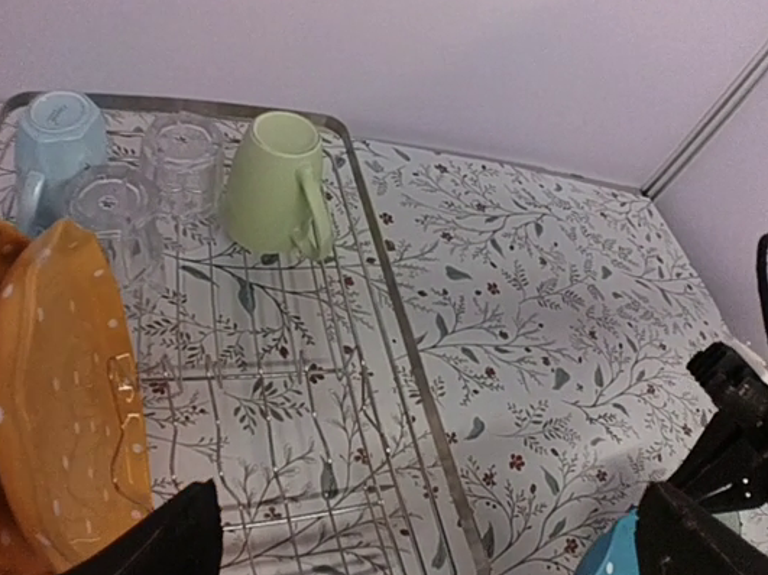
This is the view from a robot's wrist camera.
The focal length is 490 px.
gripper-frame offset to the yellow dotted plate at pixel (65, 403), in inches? left 6.7 inches / down 1.9 inches / forward 2.9 inches
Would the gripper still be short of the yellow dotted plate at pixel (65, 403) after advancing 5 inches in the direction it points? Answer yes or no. no
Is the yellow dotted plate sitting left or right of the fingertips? left
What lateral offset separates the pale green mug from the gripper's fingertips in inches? left 4.6 inches
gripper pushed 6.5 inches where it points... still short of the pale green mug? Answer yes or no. yes
